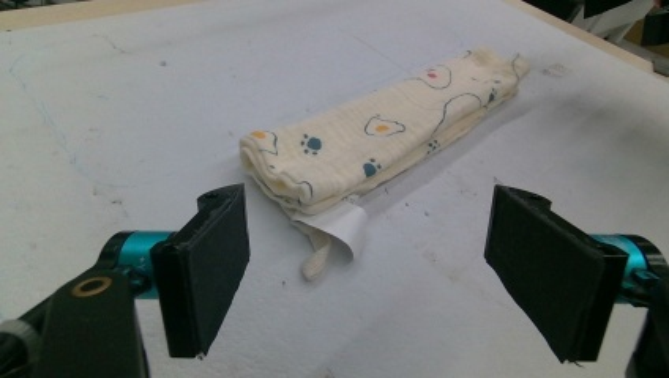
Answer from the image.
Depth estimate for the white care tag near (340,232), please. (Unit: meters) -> It's about 0.188 m away.
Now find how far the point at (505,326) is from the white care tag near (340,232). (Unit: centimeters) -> approx 10.4 cm
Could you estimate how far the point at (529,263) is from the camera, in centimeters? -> That's 8.3 cm.
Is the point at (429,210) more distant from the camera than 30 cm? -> Nope.
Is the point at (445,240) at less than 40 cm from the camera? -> Yep.
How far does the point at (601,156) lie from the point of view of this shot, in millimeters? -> About 309 mm from the camera.
